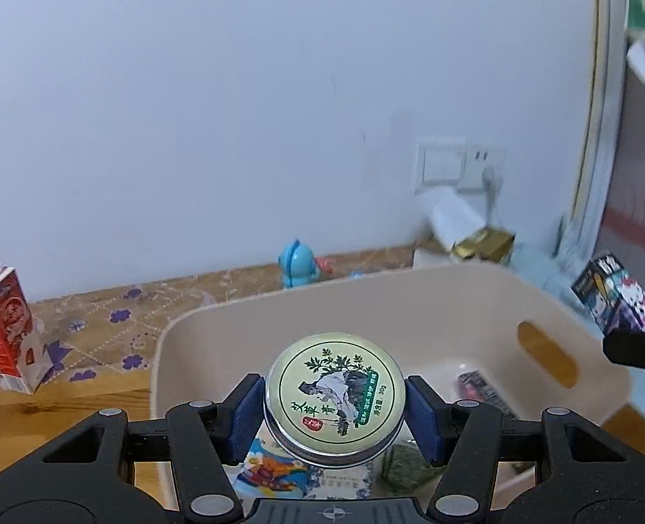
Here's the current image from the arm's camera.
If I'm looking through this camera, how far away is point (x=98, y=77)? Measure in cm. 44.2 centimeters
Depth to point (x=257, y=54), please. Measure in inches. 19.4 inches
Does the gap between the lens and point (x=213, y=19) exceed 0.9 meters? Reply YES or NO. NO
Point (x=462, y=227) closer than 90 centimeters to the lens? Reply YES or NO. YES
